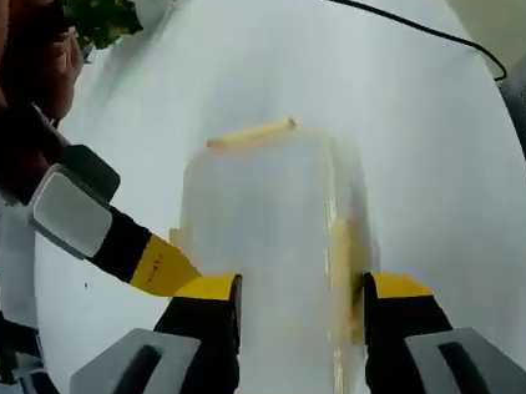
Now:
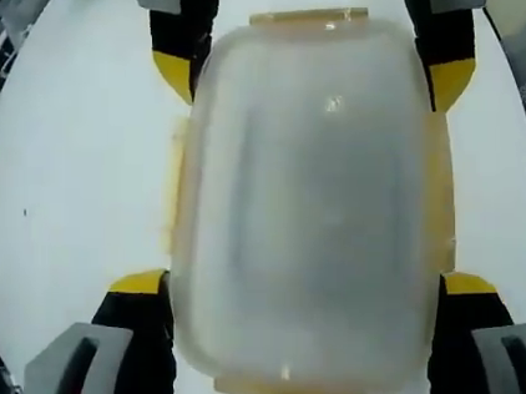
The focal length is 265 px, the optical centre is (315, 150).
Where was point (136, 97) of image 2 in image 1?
[166, 199]
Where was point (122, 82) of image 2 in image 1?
[152, 183]
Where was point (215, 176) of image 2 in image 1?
hidden
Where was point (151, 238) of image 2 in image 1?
hidden
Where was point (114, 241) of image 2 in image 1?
hidden
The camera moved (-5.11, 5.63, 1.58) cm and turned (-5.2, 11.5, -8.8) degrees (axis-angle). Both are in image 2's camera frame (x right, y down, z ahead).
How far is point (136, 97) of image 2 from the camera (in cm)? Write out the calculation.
Same point in image 1: (166, 199)
Lens distortion: too large to triangulate
Depth by eye ≈ 21.9 cm
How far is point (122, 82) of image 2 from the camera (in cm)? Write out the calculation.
Same point in image 1: (152, 183)
Lens distortion: too large to triangulate
Depth by eye ≈ 23.1 cm
